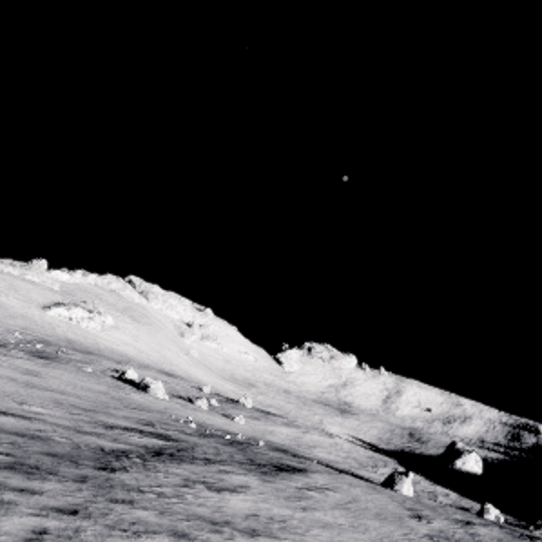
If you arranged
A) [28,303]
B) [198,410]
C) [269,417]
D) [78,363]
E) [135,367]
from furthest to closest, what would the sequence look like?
[28,303], [135,367], [269,417], [78,363], [198,410]

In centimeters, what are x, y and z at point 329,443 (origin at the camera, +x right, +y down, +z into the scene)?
(559, 1630, 5231)

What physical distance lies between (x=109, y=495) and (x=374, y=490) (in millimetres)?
16871

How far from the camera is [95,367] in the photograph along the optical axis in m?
50.3

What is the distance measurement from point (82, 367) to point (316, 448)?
1982 centimetres

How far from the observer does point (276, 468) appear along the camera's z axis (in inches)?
935

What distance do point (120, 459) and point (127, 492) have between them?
326cm

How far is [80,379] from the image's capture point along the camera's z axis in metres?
39.4

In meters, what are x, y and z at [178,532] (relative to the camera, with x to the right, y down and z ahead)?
(-1.82, 5.40, 11.71)

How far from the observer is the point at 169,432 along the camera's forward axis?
25.6 meters

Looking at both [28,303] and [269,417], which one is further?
[28,303]

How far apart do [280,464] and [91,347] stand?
48745mm

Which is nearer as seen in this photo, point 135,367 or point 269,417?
point 269,417

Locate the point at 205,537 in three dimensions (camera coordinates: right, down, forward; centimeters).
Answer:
(-131, 565, 1195)

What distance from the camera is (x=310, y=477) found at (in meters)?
24.0

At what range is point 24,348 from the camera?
4691cm

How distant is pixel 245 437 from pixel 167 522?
78.0 ft

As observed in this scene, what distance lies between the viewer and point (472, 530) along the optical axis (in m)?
22.3

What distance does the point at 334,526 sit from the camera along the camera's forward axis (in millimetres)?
16505

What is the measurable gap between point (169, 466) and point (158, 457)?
1.13 metres

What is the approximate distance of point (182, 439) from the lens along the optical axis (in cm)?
2420

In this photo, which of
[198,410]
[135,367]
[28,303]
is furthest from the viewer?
[28,303]
